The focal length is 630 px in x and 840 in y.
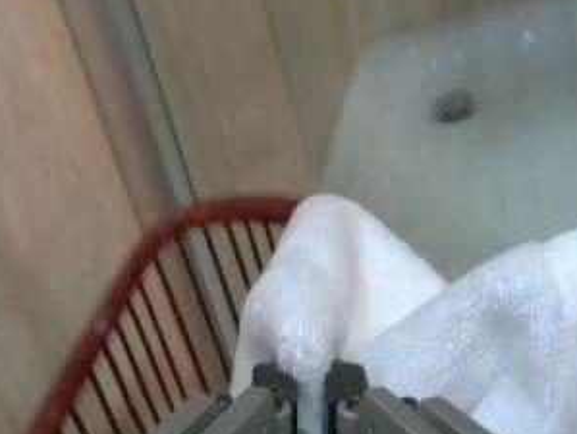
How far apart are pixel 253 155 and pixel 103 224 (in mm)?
121

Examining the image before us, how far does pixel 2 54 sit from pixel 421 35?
273mm

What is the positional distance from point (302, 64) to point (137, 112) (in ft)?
0.404

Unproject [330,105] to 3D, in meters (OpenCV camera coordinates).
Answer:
(0.031, -0.061, 0.451)

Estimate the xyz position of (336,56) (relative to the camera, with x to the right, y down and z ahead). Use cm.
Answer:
(3.4, -8.4, 43.6)

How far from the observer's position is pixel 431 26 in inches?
16.22

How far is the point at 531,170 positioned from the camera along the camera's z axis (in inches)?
16.96

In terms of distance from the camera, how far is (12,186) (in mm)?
399

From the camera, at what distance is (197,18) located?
1.453 ft

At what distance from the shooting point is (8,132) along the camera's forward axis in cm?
39.9

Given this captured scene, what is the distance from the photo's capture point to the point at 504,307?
16.9 cm

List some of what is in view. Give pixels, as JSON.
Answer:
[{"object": "towel", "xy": [460, 321]}]

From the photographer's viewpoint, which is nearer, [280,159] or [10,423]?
[10,423]

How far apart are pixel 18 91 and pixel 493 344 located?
13.56 inches

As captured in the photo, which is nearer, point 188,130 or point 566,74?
point 566,74

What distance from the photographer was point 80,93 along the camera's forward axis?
0.462 meters

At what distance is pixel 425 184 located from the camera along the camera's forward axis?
45.8cm
